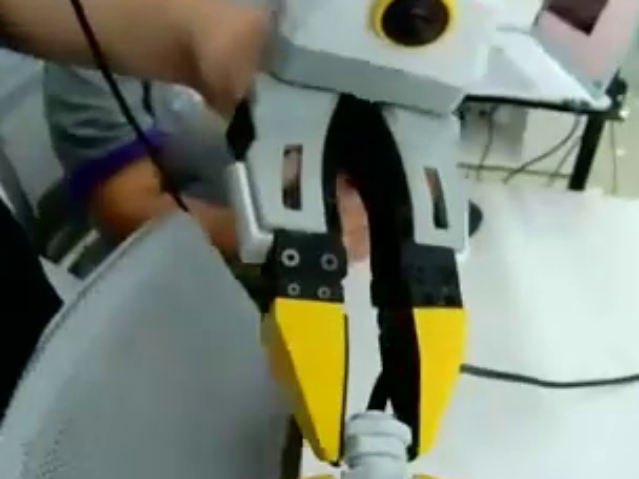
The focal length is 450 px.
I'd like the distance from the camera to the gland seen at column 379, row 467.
Roughly 11 centimeters.

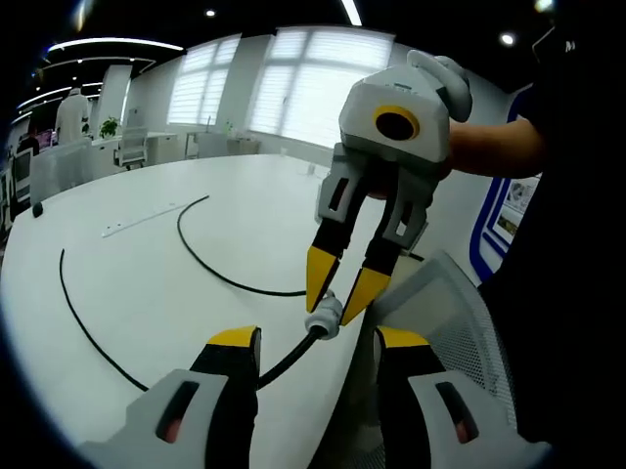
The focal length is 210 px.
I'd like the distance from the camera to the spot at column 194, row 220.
Roughly 49 centimeters.

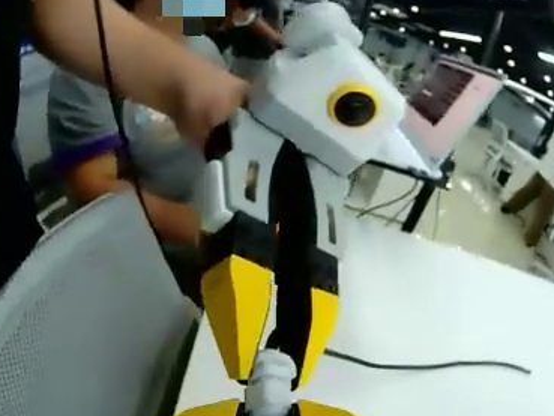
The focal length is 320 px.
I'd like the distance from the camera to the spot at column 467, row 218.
Roughly 269 centimeters.

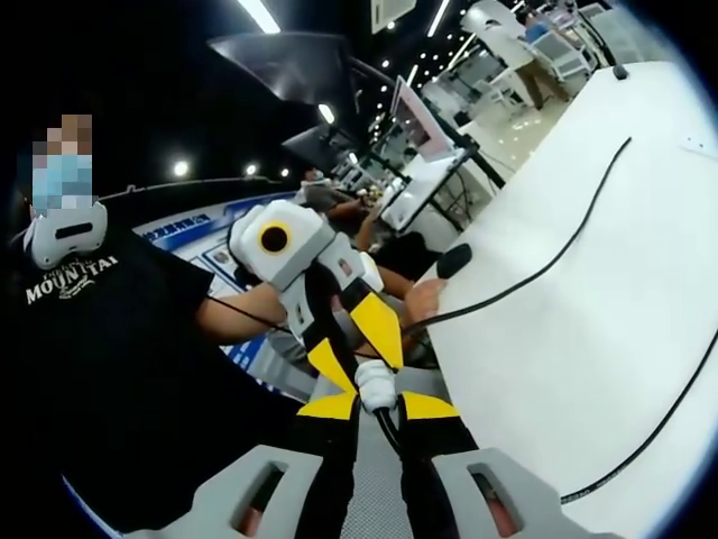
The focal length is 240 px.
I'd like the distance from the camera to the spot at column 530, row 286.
Roughly 29 centimeters.

